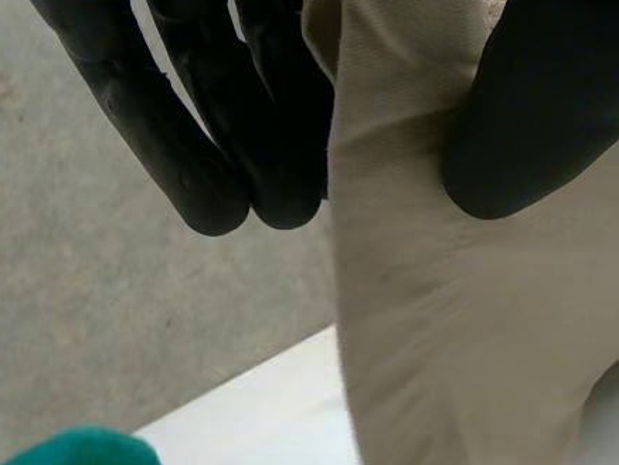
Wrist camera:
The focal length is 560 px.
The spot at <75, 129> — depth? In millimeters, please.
610 millimetres.
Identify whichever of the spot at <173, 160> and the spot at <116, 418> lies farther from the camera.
The spot at <116, 418>.
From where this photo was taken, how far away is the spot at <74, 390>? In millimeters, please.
655 millimetres.
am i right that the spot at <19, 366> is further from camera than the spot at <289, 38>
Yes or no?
Yes.
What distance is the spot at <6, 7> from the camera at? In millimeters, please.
573 millimetres.
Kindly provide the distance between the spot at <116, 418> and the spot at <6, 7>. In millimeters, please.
461 millimetres.
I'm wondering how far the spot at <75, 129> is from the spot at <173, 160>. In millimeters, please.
542 millimetres.
